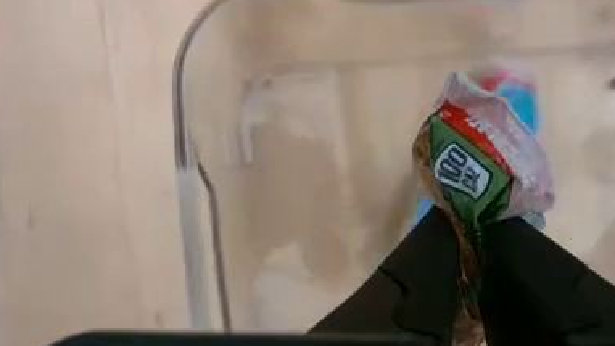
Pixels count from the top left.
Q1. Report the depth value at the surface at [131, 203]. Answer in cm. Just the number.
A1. 23.7

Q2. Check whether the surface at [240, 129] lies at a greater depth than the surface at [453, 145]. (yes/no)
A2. Yes

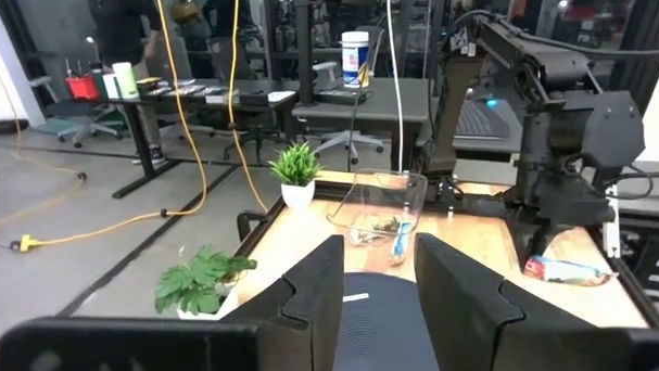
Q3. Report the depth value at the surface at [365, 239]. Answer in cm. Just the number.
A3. 76.6

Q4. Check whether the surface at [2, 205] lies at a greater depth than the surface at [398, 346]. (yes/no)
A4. Yes

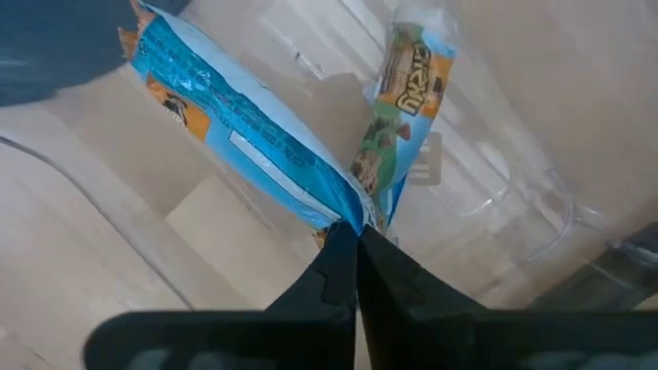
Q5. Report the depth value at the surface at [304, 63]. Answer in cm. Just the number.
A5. 18.0

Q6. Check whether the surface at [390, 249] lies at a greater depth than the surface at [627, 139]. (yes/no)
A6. No

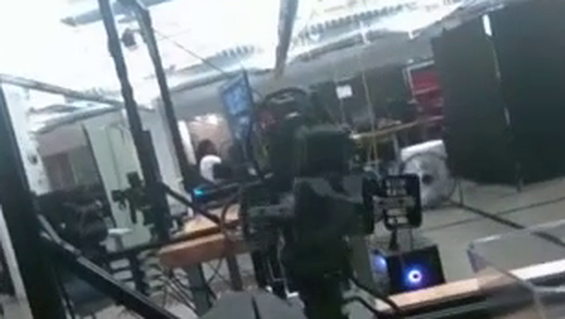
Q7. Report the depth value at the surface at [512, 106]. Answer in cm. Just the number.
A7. 503.7

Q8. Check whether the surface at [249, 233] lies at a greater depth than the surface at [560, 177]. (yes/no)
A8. No

